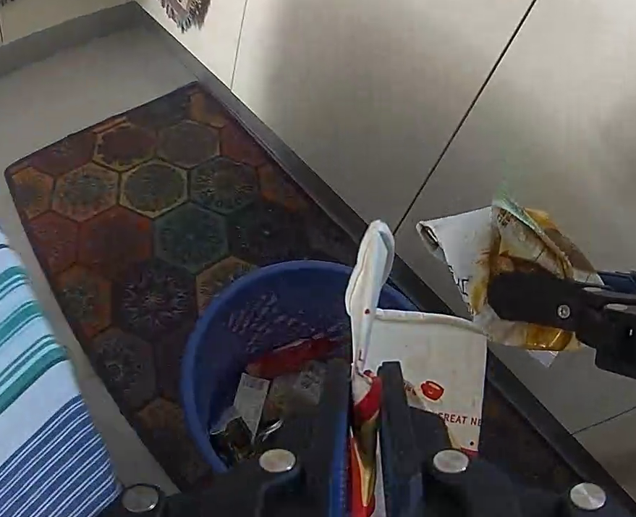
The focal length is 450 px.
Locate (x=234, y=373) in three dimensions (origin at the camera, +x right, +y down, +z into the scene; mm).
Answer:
(-105, 143, 534)

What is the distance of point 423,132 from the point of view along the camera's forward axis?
51.8 centimetres

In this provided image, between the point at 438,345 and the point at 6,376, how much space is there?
0.516 ft

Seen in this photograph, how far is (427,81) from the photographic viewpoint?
474 mm

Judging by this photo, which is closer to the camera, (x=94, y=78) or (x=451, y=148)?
(x=451, y=148)

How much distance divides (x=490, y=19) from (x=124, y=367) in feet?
2.039

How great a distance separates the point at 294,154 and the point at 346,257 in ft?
0.647

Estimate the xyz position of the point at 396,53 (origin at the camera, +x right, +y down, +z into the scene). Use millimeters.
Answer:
(91, -247, 485)

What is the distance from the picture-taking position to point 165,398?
55.8cm

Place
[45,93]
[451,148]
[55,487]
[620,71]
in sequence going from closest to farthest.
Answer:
[55,487] → [620,71] → [451,148] → [45,93]

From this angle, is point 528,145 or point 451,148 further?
point 451,148

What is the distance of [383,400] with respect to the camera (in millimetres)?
101

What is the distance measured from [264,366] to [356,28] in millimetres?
447

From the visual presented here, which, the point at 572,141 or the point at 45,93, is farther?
the point at 45,93

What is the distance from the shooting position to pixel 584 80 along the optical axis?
1.111 feet

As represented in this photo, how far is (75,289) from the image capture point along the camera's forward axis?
1.978ft

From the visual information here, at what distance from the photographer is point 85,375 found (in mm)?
541

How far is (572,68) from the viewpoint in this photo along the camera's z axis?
0.342 m

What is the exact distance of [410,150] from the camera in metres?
0.549

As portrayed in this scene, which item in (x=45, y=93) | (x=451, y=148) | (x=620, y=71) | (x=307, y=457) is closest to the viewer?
(x=307, y=457)

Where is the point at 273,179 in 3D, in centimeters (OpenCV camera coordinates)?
(-8.6, -14.7, 82.1)

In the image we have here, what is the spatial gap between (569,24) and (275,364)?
51.3 cm

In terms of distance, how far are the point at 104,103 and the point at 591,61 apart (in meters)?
0.881
